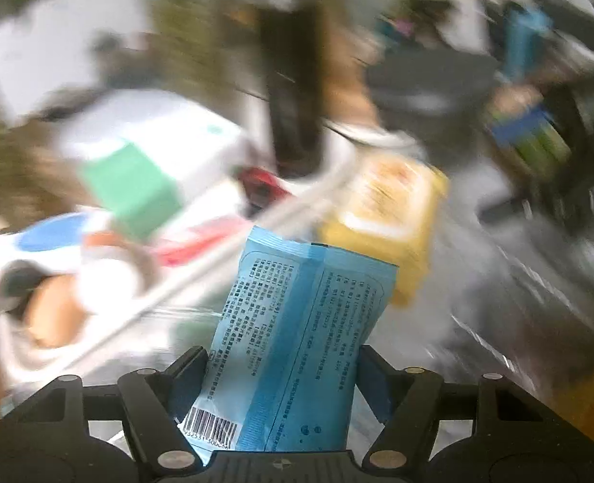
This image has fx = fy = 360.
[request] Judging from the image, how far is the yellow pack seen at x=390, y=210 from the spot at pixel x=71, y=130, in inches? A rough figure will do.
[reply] 15 in
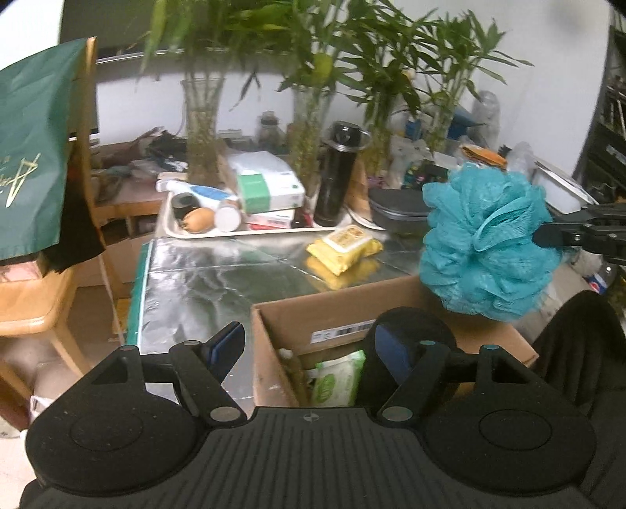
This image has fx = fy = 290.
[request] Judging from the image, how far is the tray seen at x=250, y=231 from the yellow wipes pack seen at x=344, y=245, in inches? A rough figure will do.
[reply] 8 in
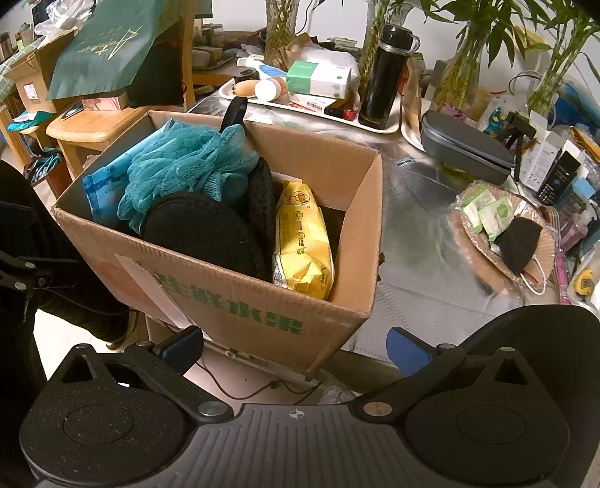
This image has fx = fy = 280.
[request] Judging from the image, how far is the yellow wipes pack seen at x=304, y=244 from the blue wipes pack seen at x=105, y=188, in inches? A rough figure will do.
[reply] 7 in
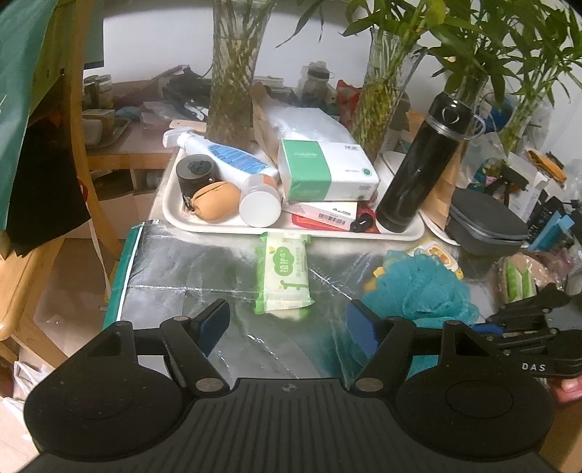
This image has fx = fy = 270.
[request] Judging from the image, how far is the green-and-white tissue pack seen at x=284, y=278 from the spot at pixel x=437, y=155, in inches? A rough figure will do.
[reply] 11 in
